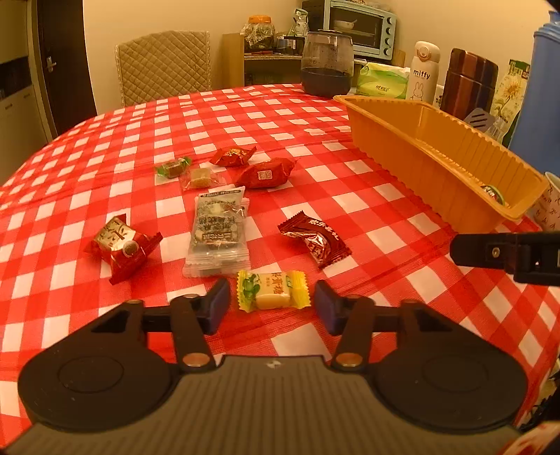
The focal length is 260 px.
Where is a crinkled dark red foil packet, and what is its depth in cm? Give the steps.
Pixel: (323, 242)
Opposite edges: (291, 217), (338, 260)
Apparent size = sqrt((338 - 291)**2 + (260 - 217)**2) = 64 px
True size ~ 5.0 cm
Distance from the camera = focal length * true size / apparent size = 260 * 5.0 / 64 = 20.3 cm
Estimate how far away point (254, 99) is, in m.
0.500
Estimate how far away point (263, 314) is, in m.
0.156
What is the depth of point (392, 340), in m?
0.138
